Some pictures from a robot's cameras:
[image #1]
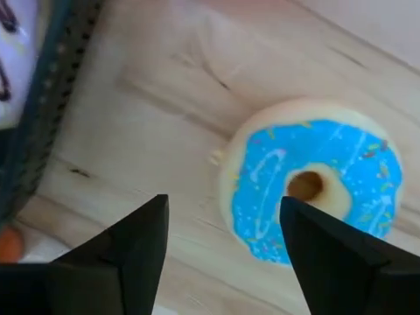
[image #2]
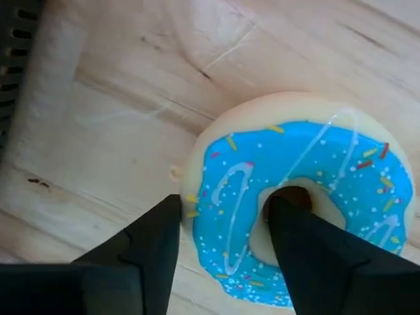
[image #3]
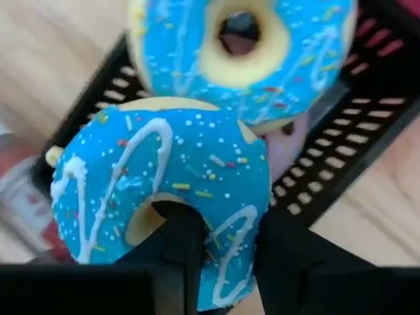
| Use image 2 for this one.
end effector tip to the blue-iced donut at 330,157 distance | 43 mm |
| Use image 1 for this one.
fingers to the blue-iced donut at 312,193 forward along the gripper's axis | 19 mm |
